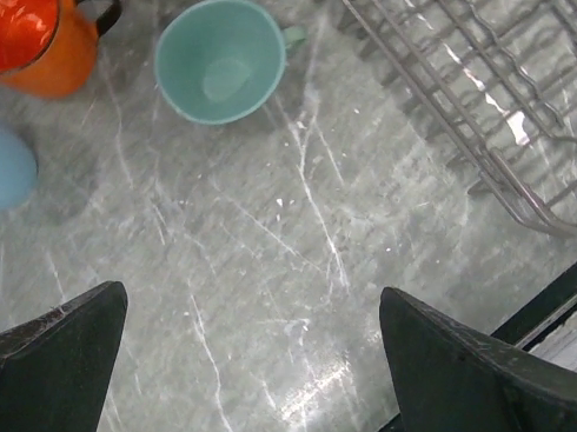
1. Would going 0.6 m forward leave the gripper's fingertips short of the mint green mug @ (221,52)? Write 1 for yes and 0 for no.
0
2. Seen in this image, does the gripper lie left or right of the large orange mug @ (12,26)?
Right
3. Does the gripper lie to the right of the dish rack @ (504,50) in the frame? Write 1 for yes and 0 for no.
0
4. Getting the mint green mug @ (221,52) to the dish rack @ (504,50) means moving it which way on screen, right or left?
Right
